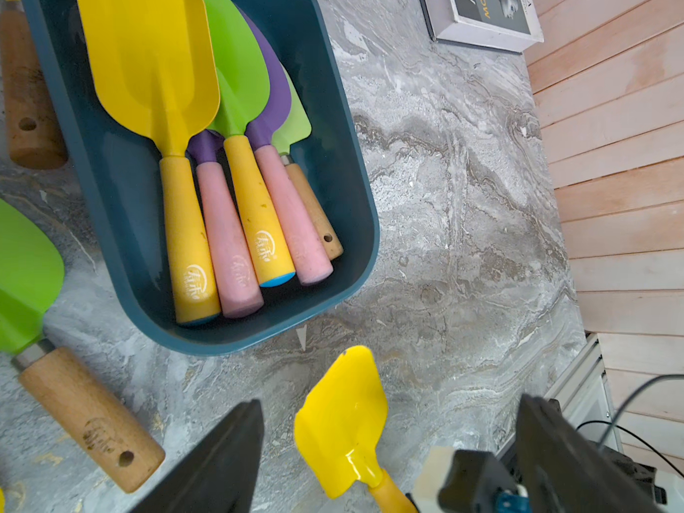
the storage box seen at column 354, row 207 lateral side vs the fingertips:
left
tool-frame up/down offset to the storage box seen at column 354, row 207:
down 2.2cm
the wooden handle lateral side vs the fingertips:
left
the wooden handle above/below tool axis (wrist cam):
up 6.8cm
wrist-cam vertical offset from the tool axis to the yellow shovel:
down 13.4cm
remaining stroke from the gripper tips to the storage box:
18.0cm
